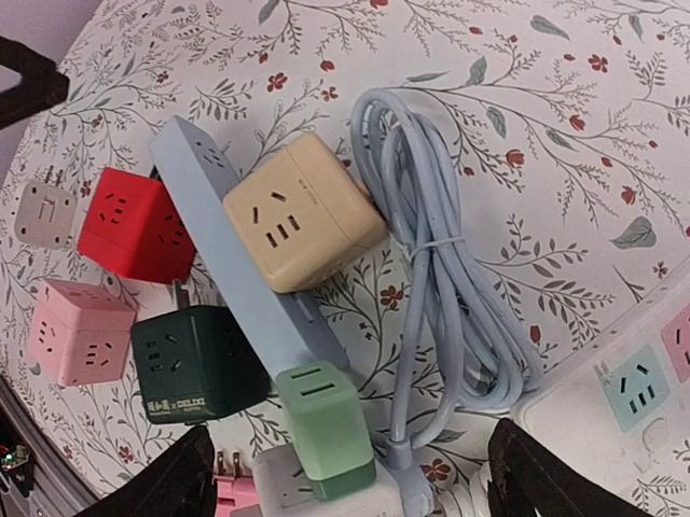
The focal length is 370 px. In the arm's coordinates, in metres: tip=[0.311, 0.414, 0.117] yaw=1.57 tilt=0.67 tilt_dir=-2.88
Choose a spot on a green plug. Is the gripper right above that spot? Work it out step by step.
Green plug: pixel (321, 404)
Where the gripper would land: (365, 425)
Error right in the image ≈ -0.015 m
Error up in the image ≈ 0.008 m
Image right, in the arm's axes = (cos(yaw), sin(yaw)) = (cos(1.57), sin(1.57)) = (0.001, 1.000)
Image up, in the arm's axes = (-sin(yaw), cos(yaw)) = (-1.000, 0.001)
Move = error right · image right + error up · image up = -0.015 · (0.001, 1.000) + 0.008 · (-1.000, 0.001) = (-0.008, -0.015) m
Goal = tip + move = (0.311, 0.414) + (-0.008, -0.015) = (0.303, 0.399) m
Length of the move = √((-0.008)² + (-0.015)²) = 0.017 m
Lined up (within 0.02 m)? 0.017 < 0.02, so yes
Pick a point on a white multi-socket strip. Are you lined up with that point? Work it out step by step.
White multi-socket strip: pixel (609, 411)
Where the gripper would land: (365, 425)
Error right in the image ≈ 0.114 m
Error up in the image ≈ -0.016 m (measured in the arm's xy plane; from this camera angle, the point appears above the landing spot)
Image right, in the arm's axes = (cos(yaw), sin(yaw)) = (cos(1.57), sin(1.57)) = (0.001, 1.000)
Image up, in the arm's axes = (-sin(yaw), cos(yaw)) = (-1.000, 0.001)
Move = error right · image right + error up · image up = 0.114 · (0.001, 1.000) + (-0.016) · (-1.000, 0.001) = (0.016, 0.114) m
Goal = tip + move = (0.311, 0.414) + (0.016, 0.114) = (0.327, 0.528) m
Length of the move = √(0.016² + 0.114²) = 0.115 m
Lined up (within 0.02 m)? 0.115 ≥ 0.02, so no
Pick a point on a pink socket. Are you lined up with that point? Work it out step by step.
Pink socket: pixel (82, 323)
Where the gripper would land: (365, 425)
Error right in the image ≈ -0.186 m
Error up in the image ≈ 0.035 m
Image right, in the arm's axes = (cos(yaw), sin(yaw)) = (cos(1.57), sin(1.57)) = (0.001, 1.000)
Image up, in the arm's axes = (-sin(yaw), cos(yaw)) = (-1.000, 0.001)
Move = error right · image right + error up · image up = -0.186 · (0.001, 1.000) + 0.035 · (-1.000, 0.001) = (-0.035, -0.186) m
Goal = tip + move = (0.311, 0.414) + (-0.035, -0.186) = (0.276, 0.228) m
Length of the move = √((-0.035)² + (-0.186)²) = 0.189 m
Lined up (within 0.02 m)? 0.189 ≥ 0.02, so no
